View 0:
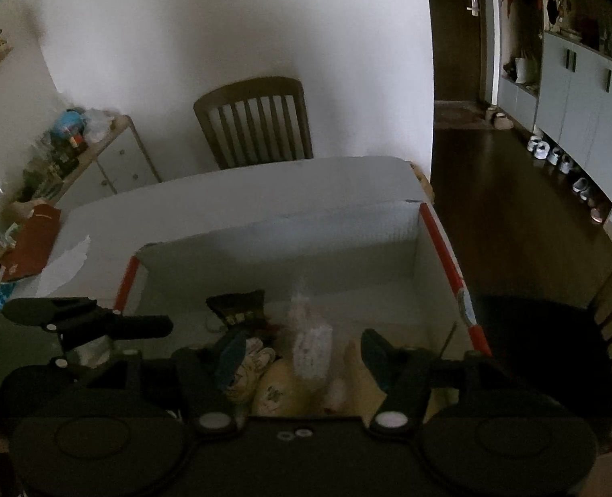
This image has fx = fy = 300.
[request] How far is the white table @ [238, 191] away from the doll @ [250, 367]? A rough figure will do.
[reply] 0.3 m
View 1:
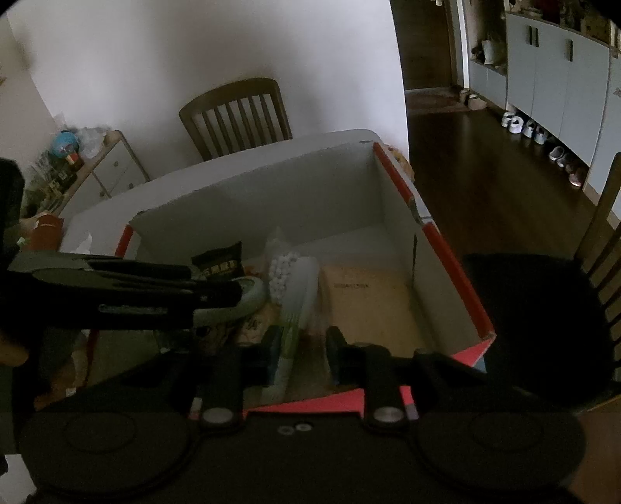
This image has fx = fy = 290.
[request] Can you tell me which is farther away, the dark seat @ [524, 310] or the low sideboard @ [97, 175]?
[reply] The low sideboard
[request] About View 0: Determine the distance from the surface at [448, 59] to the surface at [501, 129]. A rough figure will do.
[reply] 0.8 m
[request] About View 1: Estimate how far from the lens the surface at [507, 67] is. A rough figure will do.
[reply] 1.4 m
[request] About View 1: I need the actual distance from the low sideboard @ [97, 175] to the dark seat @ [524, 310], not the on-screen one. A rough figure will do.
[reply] 1.4 m
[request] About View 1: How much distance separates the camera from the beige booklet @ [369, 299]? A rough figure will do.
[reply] 0.2 m
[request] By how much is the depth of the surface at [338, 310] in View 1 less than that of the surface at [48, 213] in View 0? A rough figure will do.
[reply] 0.4 m
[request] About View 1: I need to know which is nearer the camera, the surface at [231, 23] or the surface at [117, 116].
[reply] The surface at [231, 23]
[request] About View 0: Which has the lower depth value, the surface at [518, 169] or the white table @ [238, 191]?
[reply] The white table @ [238, 191]
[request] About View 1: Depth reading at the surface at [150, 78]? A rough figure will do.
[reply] 0.9 m
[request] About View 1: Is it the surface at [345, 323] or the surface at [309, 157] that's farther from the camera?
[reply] The surface at [309, 157]
